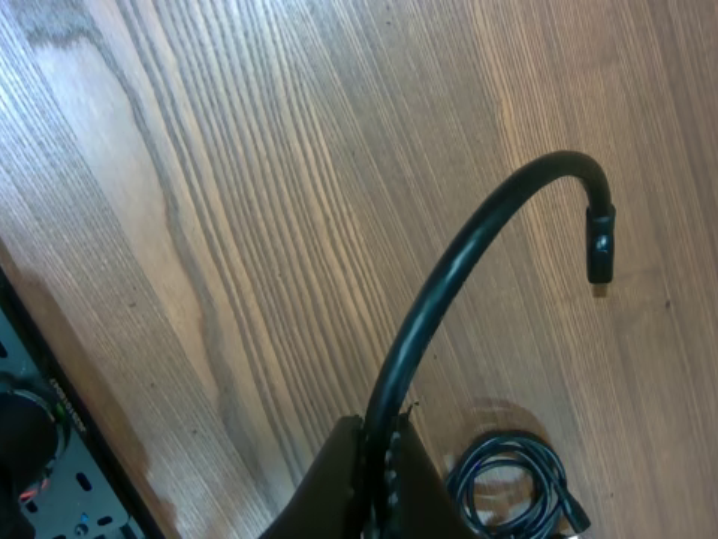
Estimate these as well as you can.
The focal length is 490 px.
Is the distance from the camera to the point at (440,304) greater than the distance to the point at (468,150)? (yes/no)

no

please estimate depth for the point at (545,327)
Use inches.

approximately 15.2 inches

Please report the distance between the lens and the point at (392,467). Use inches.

approximately 2.8 inches

